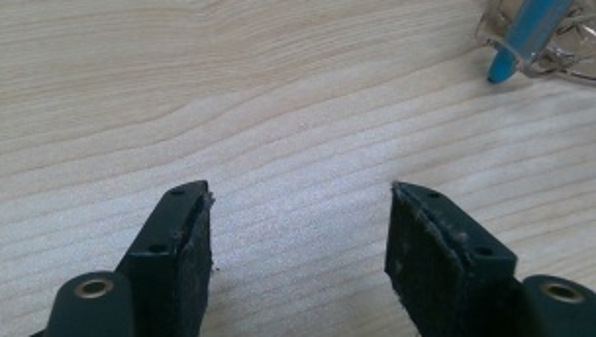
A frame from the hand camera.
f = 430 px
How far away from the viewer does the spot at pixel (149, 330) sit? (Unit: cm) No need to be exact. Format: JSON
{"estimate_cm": 7}
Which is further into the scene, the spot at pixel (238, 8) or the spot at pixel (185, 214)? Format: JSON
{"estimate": "spot at pixel (238, 8)"}
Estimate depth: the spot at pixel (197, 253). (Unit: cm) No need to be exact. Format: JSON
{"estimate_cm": 8}
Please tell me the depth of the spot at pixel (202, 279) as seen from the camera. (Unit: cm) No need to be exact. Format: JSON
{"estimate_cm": 9}
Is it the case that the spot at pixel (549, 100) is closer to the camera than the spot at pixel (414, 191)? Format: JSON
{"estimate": false}
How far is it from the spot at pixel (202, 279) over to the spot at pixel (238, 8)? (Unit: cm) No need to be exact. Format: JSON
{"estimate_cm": 12}
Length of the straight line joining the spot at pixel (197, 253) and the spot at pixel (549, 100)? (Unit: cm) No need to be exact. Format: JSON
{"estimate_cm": 14}
